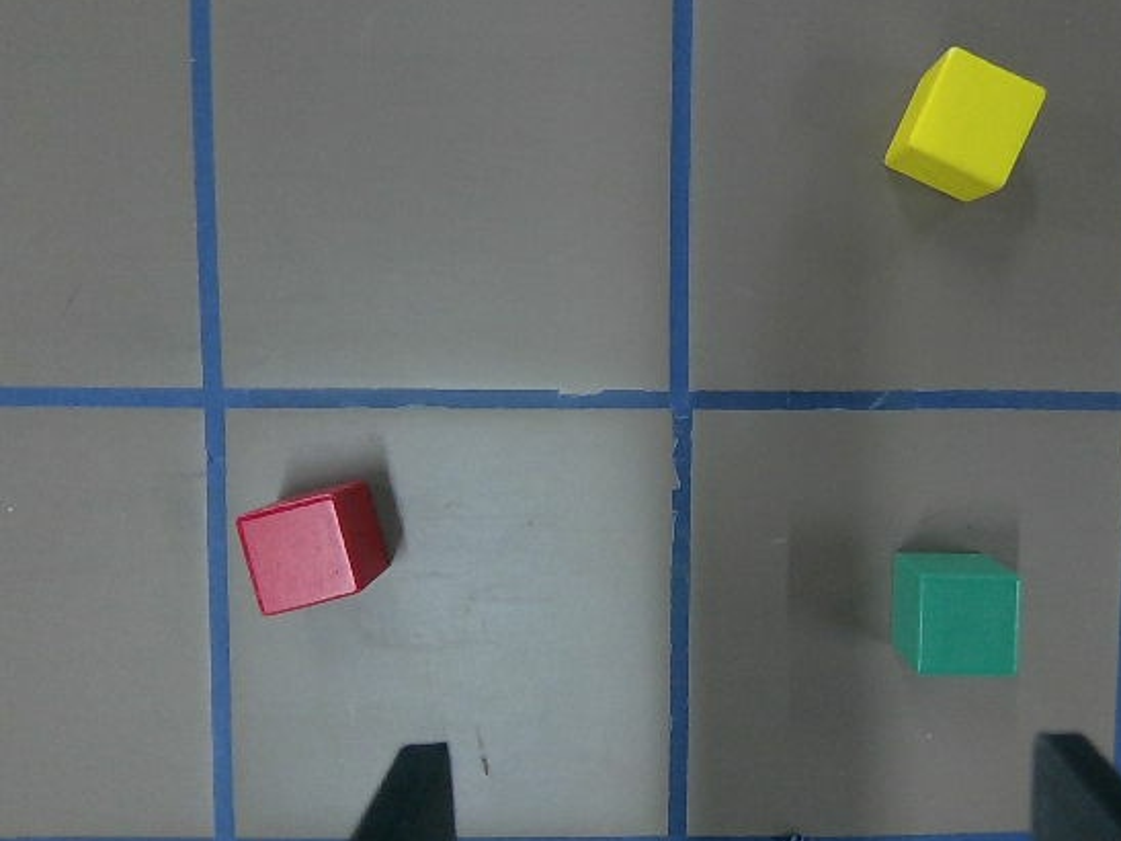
camera range to the green cube = 45.2 cm
width across the green cube = 6.0 cm
